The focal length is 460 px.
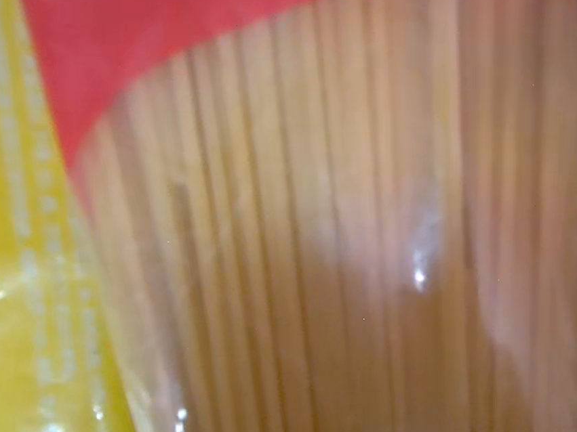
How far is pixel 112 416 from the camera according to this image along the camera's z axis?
88 millimetres

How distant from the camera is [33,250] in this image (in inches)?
3.31

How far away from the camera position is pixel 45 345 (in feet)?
0.28

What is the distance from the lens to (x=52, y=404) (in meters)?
0.09

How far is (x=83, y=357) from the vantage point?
86 mm

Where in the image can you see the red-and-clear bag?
(354, 293)

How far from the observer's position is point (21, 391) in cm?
8.6
